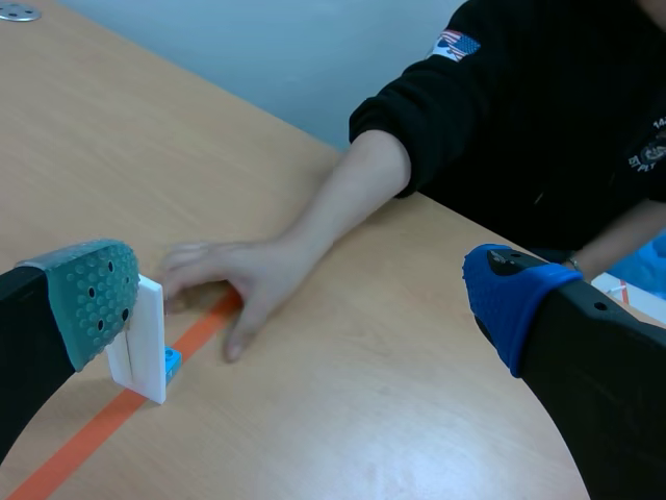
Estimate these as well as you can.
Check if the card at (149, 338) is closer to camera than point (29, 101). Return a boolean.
True

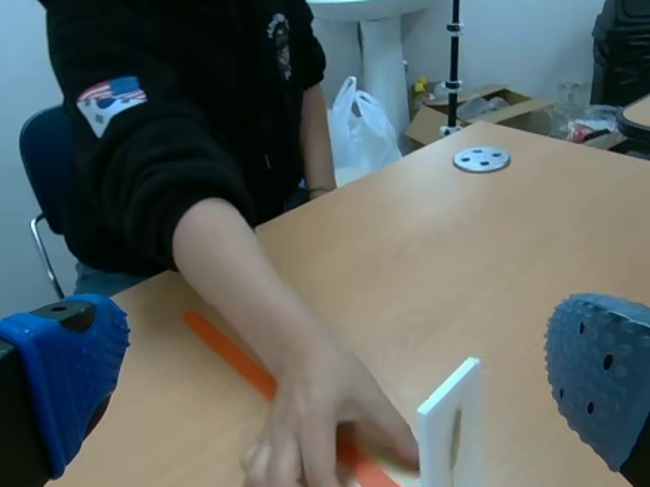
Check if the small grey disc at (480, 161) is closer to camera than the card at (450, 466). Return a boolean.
False

